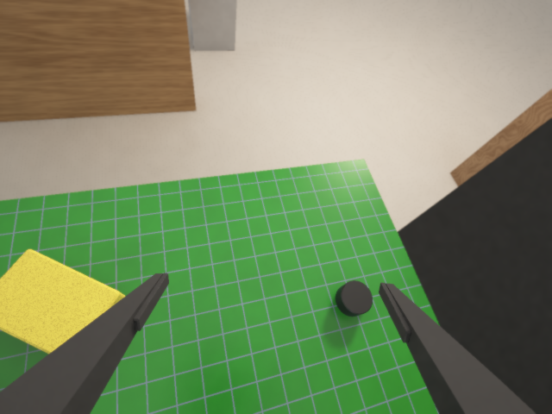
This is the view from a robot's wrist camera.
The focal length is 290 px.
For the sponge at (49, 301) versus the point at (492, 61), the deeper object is the point at (492, 61).
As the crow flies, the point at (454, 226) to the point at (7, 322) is 800 mm.
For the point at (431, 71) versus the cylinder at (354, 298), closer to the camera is the cylinder at (354, 298).
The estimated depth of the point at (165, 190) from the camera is 357 mm.
